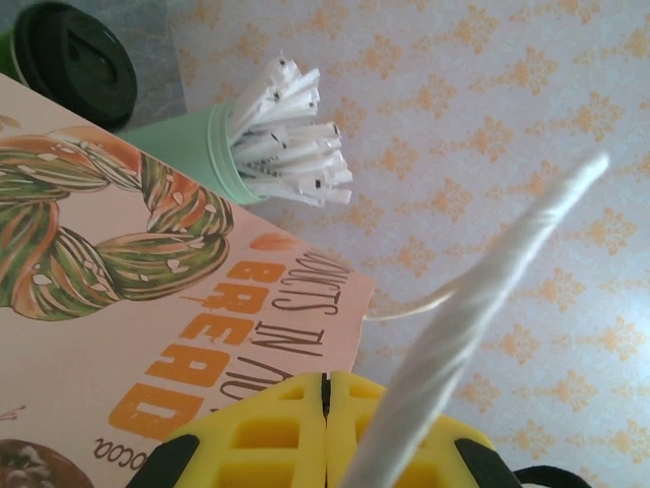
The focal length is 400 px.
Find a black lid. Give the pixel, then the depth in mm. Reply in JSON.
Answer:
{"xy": [73, 62], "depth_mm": 258}

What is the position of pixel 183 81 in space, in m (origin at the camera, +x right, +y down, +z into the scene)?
(-0.223, -0.266, 0.649)

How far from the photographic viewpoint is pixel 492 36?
507mm

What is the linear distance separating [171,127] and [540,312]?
515 mm

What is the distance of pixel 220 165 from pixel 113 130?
0.328 feet

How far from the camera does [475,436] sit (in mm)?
64

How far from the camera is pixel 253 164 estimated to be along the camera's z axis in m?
0.39

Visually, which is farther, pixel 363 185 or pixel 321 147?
pixel 363 185

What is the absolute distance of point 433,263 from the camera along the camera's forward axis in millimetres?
572

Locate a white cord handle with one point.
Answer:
[489,306]

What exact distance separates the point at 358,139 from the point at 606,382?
1.545 ft

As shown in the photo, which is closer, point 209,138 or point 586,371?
point 209,138

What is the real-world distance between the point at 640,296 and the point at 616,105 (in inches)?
9.40

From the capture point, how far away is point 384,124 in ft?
1.85

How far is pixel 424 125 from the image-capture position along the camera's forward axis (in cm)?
54.8

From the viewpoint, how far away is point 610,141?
0.48 m

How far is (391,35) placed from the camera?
543mm

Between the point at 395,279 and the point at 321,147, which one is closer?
the point at 321,147

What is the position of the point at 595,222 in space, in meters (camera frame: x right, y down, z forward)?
(0.350, -0.029, 0.502)
